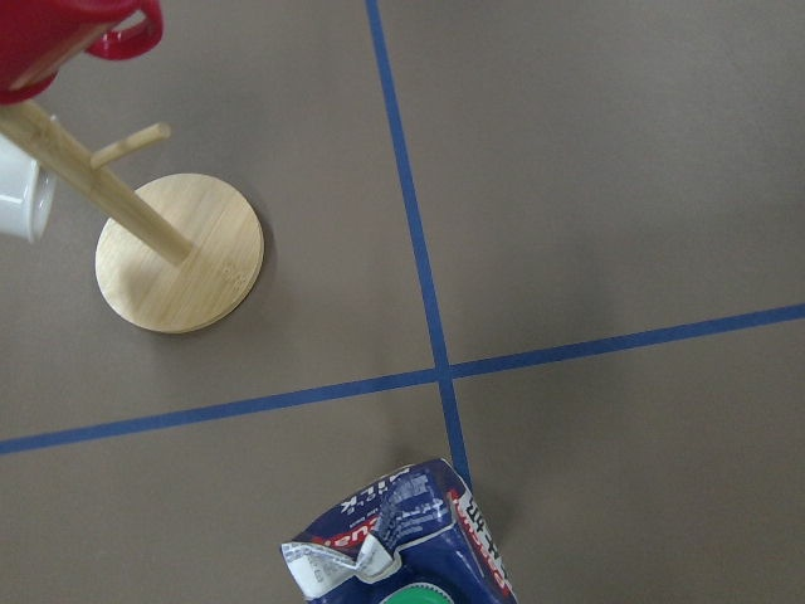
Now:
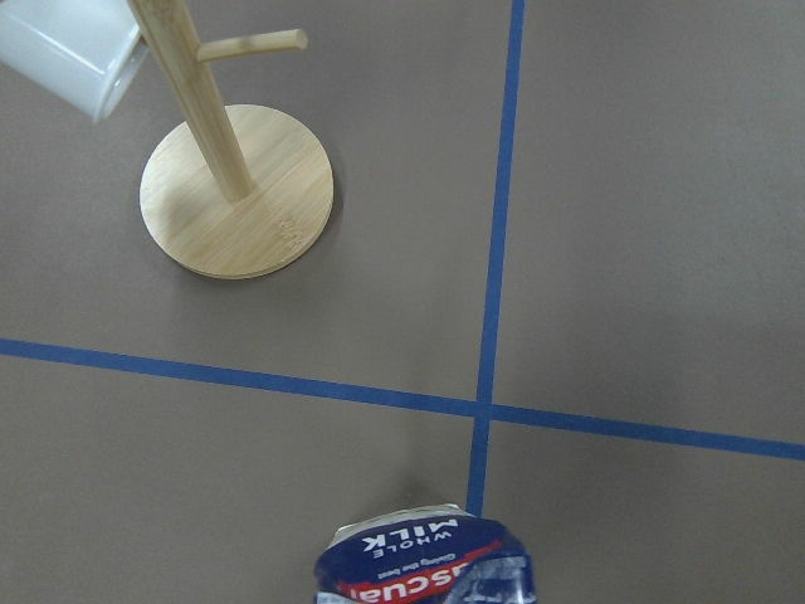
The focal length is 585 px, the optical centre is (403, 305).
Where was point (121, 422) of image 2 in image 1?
[143, 478]
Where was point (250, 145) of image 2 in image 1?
[178, 210]
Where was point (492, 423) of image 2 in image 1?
[454, 381]
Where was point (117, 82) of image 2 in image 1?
[40, 203]
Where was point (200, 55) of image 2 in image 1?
[94, 164]
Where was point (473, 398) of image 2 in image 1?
[432, 365]
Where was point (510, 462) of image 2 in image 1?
[478, 410]
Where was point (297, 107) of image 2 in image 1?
[209, 162]
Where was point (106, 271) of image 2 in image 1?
[91, 356]
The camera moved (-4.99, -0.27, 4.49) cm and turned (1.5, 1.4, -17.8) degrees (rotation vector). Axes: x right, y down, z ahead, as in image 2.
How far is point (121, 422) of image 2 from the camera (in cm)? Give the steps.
Match in image 1: (143, 478)
Lens distortion: small
Without the rotation = (143, 478) rotated by (-1.5, -1.4, 17.8) degrees = (80, 405)
Disparity in x = 80 - 121 = -41 px
Pixels from centre = 80 - 403 = -323 px
Depth = (focal length × move right - pixels from centre × move ahead) / disparity = (585 × (-4.99) - (-323) × 4.49) / (-41) = (-2919.15 - (-1450.27)) / (-41) = -1468.88 / (-41) = 35.8 cm
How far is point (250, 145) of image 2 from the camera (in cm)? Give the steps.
Match in image 1: (178, 210)
Lens distortion: small
Without the rotation = (178, 210) rotated by (-1.5, -1.4, 17.8) degrees = (201, 158)
Disparity in x = 201 - 250 = -49 px
Pixels from centre = 201 - 403 = -202 px
Depth = (focal length × move right - pixels from centre × move ahead) / disparity = (585 × (-4.99) - (-202) × 4.49) / (-49) = (-2919.15 - (-906.98)) / (-49) = -2012.17 / (-49) = 41.1 cm
